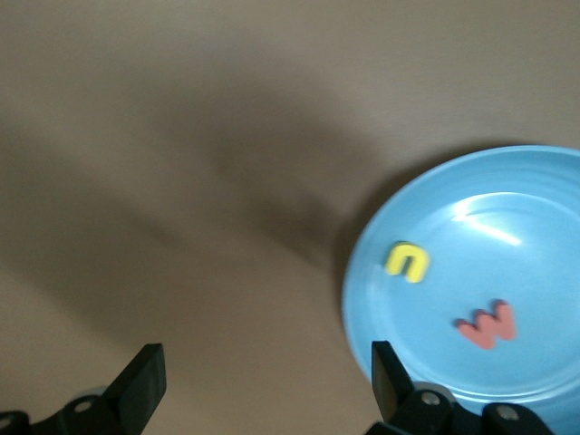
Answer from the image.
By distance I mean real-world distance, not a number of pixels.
Pixel [508, 242] and pixel [562, 146] are 0.06 m apart.
Pixel [342, 313] and pixel [41, 59] are 0.29 m apart.
Pixel [121, 72] and pixel [97, 278] are 0.17 m apart.
The distance from the camera to pixel [41, 59] is 0.26 m.
The range from the camera to pixel [121, 72] is 0.25 m.
The depth of pixel [92, 130] is 0.26 m.
In this image, the depth of pixel [562, 146] is roughly 0.21 m.
